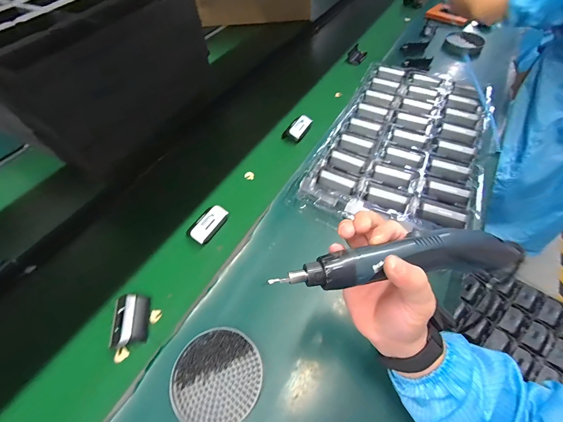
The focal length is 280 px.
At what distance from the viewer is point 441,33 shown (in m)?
0.902

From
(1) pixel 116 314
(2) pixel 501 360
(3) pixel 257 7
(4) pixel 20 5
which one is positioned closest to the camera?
(2) pixel 501 360

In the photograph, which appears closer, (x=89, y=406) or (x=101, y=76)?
(x=89, y=406)

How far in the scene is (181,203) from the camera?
2.188 ft

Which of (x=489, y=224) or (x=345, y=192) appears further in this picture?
(x=489, y=224)

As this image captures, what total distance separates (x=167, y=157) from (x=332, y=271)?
1.769ft

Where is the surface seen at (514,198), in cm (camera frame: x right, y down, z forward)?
(62.8, -3.4, 76.0)

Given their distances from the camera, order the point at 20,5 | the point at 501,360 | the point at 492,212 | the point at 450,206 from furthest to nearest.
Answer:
1. the point at 492,212
2. the point at 20,5
3. the point at 450,206
4. the point at 501,360

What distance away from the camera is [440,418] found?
300 millimetres

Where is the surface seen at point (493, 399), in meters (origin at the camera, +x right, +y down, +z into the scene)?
(0.220, 0.196, 0.294)

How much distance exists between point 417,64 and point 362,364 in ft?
2.679

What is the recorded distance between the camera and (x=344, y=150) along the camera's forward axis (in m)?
0.566

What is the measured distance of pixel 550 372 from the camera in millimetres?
676

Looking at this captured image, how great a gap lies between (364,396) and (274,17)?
51.39 inches

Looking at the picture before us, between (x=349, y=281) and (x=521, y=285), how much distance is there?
0.844 metres

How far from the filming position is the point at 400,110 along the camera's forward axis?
2.102 feet

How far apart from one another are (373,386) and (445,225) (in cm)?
26.4

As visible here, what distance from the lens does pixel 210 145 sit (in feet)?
2.415

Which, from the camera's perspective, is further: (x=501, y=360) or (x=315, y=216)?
(x=315, y=216)

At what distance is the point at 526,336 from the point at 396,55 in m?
0.865

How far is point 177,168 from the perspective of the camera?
66.6 centimetres

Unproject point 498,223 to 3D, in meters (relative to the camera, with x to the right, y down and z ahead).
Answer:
(0.630, 0.036, 0.818)

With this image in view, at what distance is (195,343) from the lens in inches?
15.32
